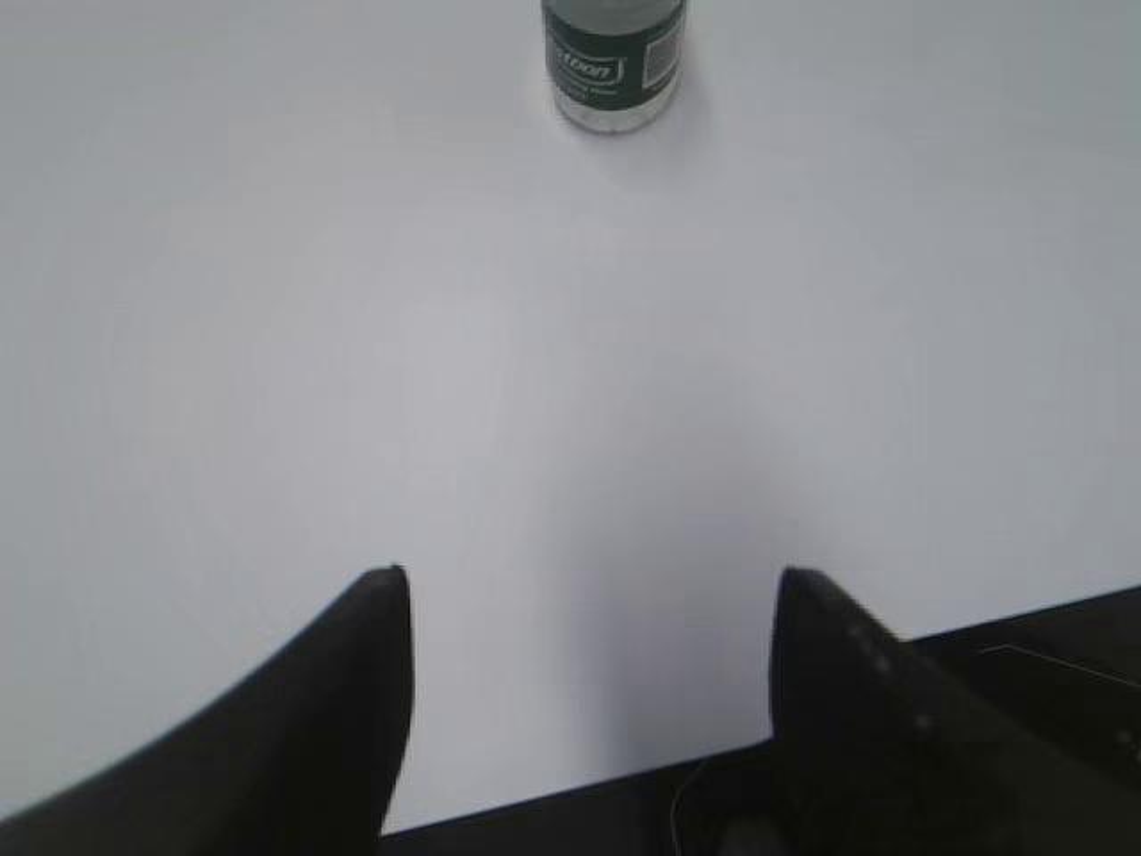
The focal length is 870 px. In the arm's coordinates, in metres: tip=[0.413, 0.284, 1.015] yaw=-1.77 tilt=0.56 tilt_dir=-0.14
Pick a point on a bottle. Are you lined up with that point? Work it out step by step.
Bottle: pixel (612, 49)
Spot straight below the gripper: (597, 590)
Offset right in the picture: about 0.004 m
Offset up in the picture: about 0.199 m
Picture right, in the arm's axes = (cos(yaw), sin(yaw)) = (cos(-1.77), sin(-1.77)) = (-0.198, -0.980)
Picture up, in the arm's axes = (-sin(yaw), cos(yaw)) = (0.980, -0.198)
Move = offset right * picture right + offset up * picture up = 0.004 * (-0.198, -0.980) + 0.199 * (0.980, -0.198) = (0.194, -0.043) m
New position = tip + move = (0.413, 0.284) + (0.194, -0.043) = (0.607, 0.241) m
Length of the move = sqrt(0.194^2 + (-0.043)^2) = 0.199 m
Lined up (within 0.02 m)? 0.199 >= 0.02, so no
